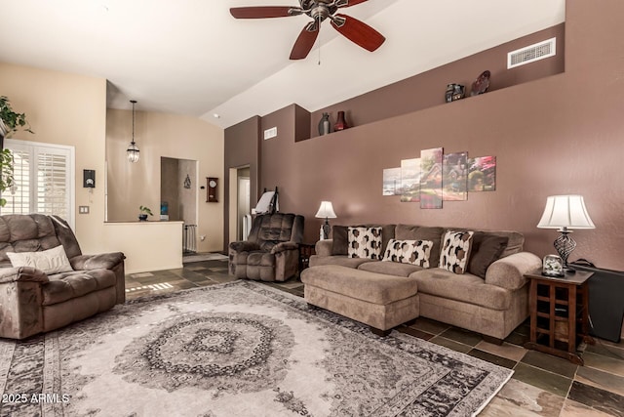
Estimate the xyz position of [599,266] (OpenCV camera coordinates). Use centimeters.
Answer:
(261, 52, 283)

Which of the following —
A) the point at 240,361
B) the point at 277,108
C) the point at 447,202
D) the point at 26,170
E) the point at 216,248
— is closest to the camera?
the point at 240,361

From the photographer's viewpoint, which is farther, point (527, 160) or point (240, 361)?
point (527, 160)

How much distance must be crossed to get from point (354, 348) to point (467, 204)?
2273 mm

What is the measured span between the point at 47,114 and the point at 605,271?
7209 millimetres

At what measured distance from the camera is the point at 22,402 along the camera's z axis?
70.4 inches

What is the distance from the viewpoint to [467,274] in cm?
307

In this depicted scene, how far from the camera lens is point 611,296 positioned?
2641 mm

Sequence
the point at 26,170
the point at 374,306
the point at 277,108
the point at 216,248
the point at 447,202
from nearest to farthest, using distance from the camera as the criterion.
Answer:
the point at 374,306 → the point at 447,202 → the point at 26,170 → the point at 277,108 → the point at 216,248

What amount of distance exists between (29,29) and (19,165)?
1903mm

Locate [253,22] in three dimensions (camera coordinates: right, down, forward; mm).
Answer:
(-702, -2241, 3773)

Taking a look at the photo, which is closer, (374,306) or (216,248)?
(374,306)

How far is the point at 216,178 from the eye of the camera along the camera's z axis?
8188mm

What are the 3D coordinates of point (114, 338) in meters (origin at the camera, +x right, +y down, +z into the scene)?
(-1.71, 1.12, 2.70)

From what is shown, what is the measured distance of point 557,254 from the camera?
3.10 metres

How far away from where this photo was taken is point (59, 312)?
2.80m

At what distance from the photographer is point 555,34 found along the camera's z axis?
3297mm

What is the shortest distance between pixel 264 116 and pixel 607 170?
19.3ft

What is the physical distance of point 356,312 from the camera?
9.57 feet

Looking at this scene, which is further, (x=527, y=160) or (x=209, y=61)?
(x=209, y=61)

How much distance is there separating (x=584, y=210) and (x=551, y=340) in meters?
1.08

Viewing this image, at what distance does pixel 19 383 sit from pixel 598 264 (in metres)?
4.59

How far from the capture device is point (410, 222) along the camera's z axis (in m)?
4.31
